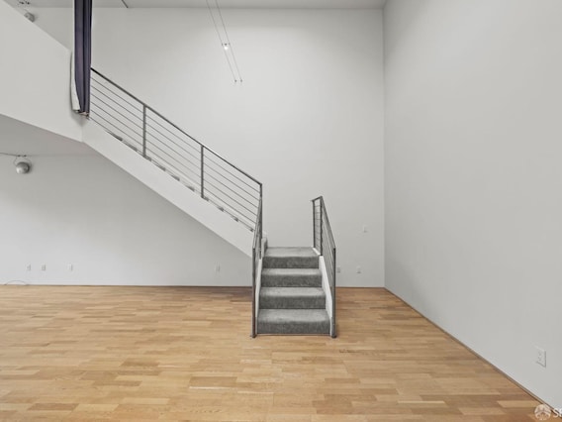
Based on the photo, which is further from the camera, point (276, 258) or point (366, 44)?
point (366, 44)

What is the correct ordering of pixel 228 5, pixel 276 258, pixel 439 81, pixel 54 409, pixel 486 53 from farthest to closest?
pixel 228 5
pixel 276 258
pixel 439 81
pixel 486 53
pixel 54 409

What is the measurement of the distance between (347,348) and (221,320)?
1.82m

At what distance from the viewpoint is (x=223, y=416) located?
240cm

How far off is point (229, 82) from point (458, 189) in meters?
4.86

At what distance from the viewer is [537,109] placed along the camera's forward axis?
8.44 ft

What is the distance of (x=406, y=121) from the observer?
5.44 metres

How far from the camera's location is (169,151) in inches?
261

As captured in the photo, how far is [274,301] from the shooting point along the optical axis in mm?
4345

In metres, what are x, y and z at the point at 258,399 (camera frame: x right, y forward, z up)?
(-0.18, 2.61, -1.49)

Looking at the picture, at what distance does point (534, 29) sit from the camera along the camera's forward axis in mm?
2600

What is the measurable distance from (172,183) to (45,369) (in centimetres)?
292

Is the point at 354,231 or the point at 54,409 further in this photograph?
the point at 354,231

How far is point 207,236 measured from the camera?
21.7 feet

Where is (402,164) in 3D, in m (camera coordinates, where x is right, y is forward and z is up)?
(2.08, 5.63, 0.79)

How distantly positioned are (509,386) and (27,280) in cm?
806

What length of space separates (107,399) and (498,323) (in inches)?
136

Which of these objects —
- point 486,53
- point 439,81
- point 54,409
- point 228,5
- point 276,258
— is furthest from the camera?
point 228,5

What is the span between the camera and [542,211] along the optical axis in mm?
2514

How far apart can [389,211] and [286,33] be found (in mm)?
4111

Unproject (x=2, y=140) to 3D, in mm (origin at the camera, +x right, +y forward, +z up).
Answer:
(-4391, 5246, 1115)

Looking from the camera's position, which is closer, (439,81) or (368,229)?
(439,81)

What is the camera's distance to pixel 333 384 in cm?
281
